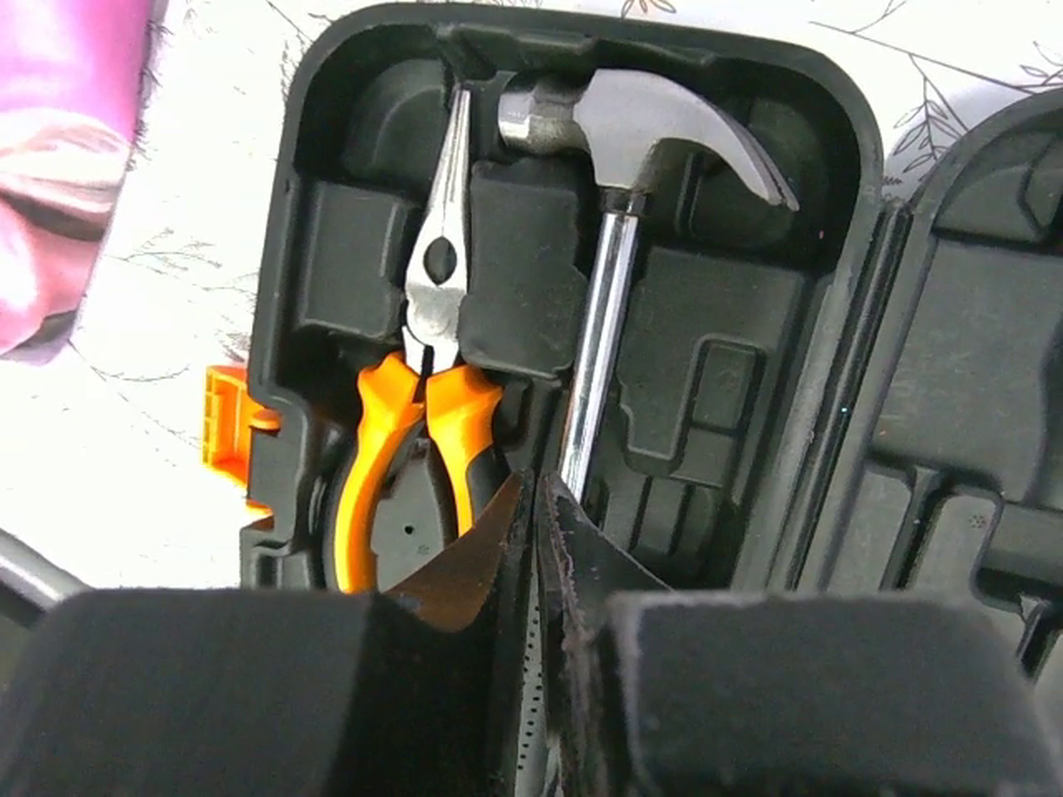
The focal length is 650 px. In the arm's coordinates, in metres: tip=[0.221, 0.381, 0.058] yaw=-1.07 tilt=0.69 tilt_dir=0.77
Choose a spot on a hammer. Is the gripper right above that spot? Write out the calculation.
Hammer: pixel (622, 117)
Where the gripper would land: (568, 440)
Offset right in the image ~ 0.016 m
Offset up in the image ~ 0.081 m
Image right, in the arm's axes = (cos(yaw), sin(yaw)) = (cos(-1.07), sin(-1.07)) = (0.480, -0.877)
Image up, in the arm's axes = (-sin(yaw), cos(yaw)) = (0.877, 0.480)
Move = offset right * image right + offset up * image up = 0.016 * (0.480, -0.877) + 0.081 * (0.877, 0.480) = (0.079, 0.025) m
New position = tip + move = (0.221, 0.381) + (0.079, 0.025) = (0.300, 0.406) m
Distance to move = sqrt(0.079**2 + 0.025**2) = 0.083 m
Lined up (within 0.02 m)? 0.083 >= 0.02, so no
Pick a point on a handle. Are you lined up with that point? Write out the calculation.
Handle: pixel (392, 414)
Where the gripper would land: (568, 440)
Offset right in the image ~ -0.047 m
Offset up in the image ~ 0.008 m
Image right, in the arm's axes = (cos(yaw), sin(yaw)) = (cos(-1.07), sin(-1.07)) = (0.480, -0.877)
Image up, in the arm's axes = (-sin(yaw), cos(yaw)) = (0.877, 0.480)
Move = offset right * image right + offset up * image up = -0.047 * (0.480, -0.877) + 0.008 * (0.877, 0.480) = (-0.016, 0.045) m
New position = tip + move = (0.221, 0.381) + (-0.016, 0.045) = (0.205, 0.426) m
Distance to move = sqrt((-0.016)**2 + 0.045**2) = 0.048 m
Lined up (within 0.02 m)? 0.048 >= 0.02, so no
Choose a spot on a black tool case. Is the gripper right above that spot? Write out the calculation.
Black tool case: pixel (836, 410)
Where the gripper would land: (568, 440)
Offset right in the image ~ 0.068 m
Offset up in the image ~ 0.015 m
Image right, in the arm's axes = (cos(yaw), sin(yaw)) = (cos(-1.07), sin(-1.07)) = (0.480, -0.877)
Image up, in the arm's axes = (-sin(yaw), cos(yaw)) = (0.877, 0.480)
Move = offset right * image right + offset up * image up = 0.068 * (0.480, -0.877) + 0.015 * (0.877, 0.480) = (0.046, -0.052) m
New position = tip + move = (0.221, 0.381) + (0.046, -0.052) = (0.267, 0.329) m
Distance to move = sqrt(0.046**2 + (-0.052)**2) = 0.069 m
Lined up (within 0.02 m)? 0.069 >= 0.02, so no
